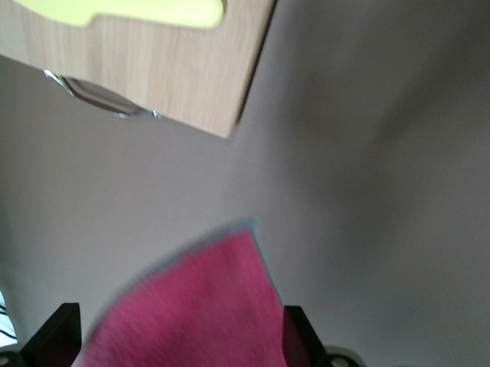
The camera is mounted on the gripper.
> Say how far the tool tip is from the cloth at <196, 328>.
The Euclidean distance from the gripper fingertips to the cloth at <196, 328> is 1.0 centimetres.
